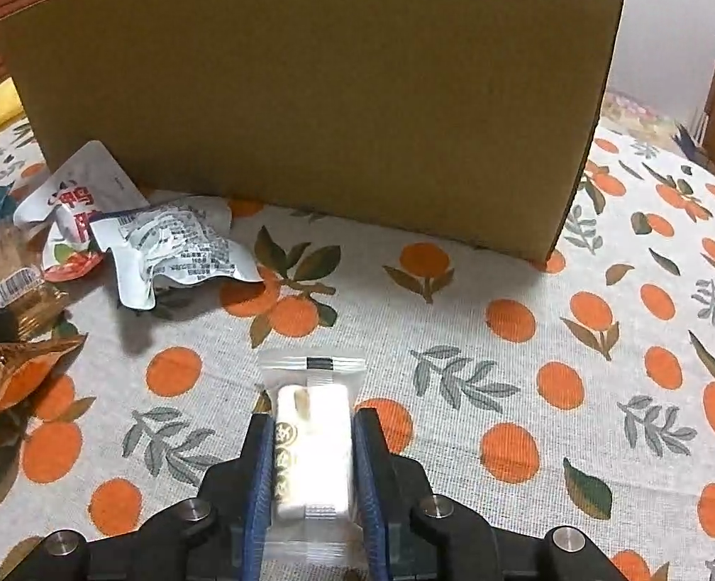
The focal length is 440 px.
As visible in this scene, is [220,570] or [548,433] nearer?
[220,570]

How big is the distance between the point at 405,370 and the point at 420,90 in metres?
0.10

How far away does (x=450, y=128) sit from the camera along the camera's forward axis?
14.9 centimetres

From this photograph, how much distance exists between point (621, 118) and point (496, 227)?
1.18m

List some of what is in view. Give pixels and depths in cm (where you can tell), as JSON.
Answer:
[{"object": "clear wrapper", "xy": [313, 448]}, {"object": "round table", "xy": [643, 356], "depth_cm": 14.7}, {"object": "tall cardboard box", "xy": [316, 93], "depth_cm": 15.4}]

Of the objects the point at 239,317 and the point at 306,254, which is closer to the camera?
the point at 239,317

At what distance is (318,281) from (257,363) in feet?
0.14

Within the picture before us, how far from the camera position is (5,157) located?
282 mm

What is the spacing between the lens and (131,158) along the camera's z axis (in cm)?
20.7

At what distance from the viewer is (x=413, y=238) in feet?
0.62

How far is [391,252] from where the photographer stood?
184 mm

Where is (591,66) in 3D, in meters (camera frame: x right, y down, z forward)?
(0.077, -0.072, 0.113)

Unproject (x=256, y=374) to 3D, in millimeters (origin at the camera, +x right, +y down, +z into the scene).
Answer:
(-34, 28, 141)

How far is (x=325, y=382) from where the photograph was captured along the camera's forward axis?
0.422 feet

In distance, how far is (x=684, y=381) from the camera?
138 millimetres

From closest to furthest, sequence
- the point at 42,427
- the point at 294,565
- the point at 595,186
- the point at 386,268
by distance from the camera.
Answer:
the point at 294,565 < the point at 42,427 < the point at 386,268 < the point at 595,186

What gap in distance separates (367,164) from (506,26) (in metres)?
0.08

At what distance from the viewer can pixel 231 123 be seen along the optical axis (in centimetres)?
17.5
